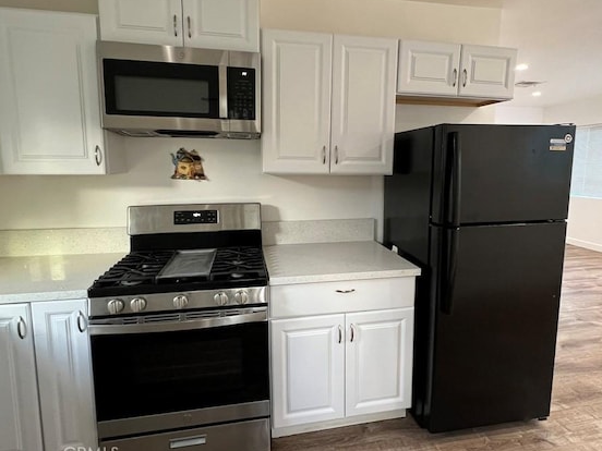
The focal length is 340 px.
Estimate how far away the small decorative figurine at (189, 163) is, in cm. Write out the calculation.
Edges: (171, 178), (208, 178)
Actual span ≈ 22.8 cm
Apparent span = 208 - 171 = 37 px
Distance = focal length * actual span / apparent span = 340 * 22.8 / 37 = 209.5 cm
